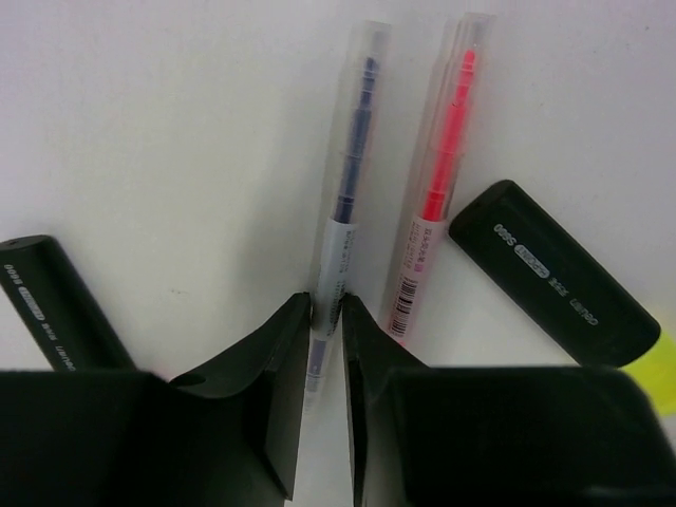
(1) depth of the spot at (636, 41)
Measure in mm. Digits only.
Solution: 100
(2) Work out how far the spot at (343, 59) is from the camera's viewpoint. Measure in mm. Digits only.
Solution: 109
(3) How much distance separates the camera from the spot at (623, 97) in mm? Digits only.
Solution: 107
(4) In terms of distance from the camera, does the spot at (568, 350) exceed the spot at (70, 44)?
Solution: yes
(5) Estimate the camera's range to the spot at (574, 247). Measure in mm. Digits only.
Solution: 120
(6) Find the distance between the spot at (68, 43) and the camera. Measure in mm. Digits only.
Solution: 113
(7) So how far is the spot at (70, 44) from the spot at (623, 97) in mm? Digits only.
Solution: 150
(8) dist the spot at (568, 350) to the spot at (636, 41) in mm? Digits only.
Solution: 90
